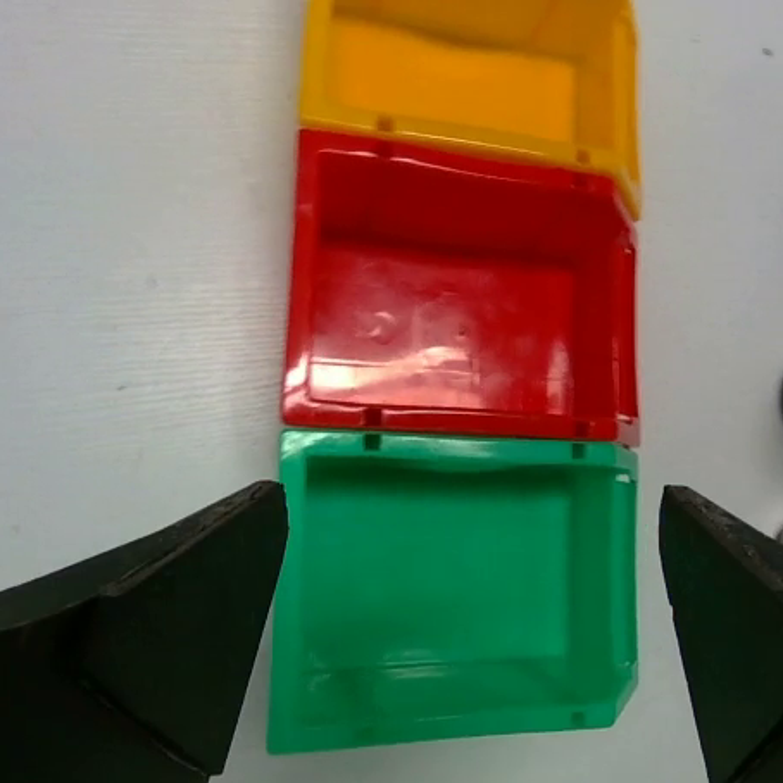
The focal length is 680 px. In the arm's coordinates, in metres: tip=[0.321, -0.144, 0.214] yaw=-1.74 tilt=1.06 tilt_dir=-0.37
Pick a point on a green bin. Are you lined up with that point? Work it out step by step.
Green bin: at (326, 692)
Where the gripper would land if lowered straight down: (351, 507)
Gap right in the picture ≈ -0.012 m
Gap up in the picture ≈ -0.079 m
Picture right, in the arm's axes = (cos(yaw), sin(yaw)) = (cos(-1.74), sin(-1.74)) = (-0.168, -0.986)
Picture up, in the arm's axes = (-sin(yaw), cos(yaw)) = (0.986, -0.168)
Move = gap right · picture right + gap up · picture up = -0.012 · (-0.168, -0.986) + (-0.079) · (0.986, -0.168) = (-0.076, 0.025) m
New position = tip + move = (0.321, -0.144) + (-0.076, 0.025) = (0.245, -0.119) m
Length of the move = √((-0.076)² + 0.025²) = 0.080 m
Lined up (within 0.02 m)? 0.080 ≥ 0.02, so no
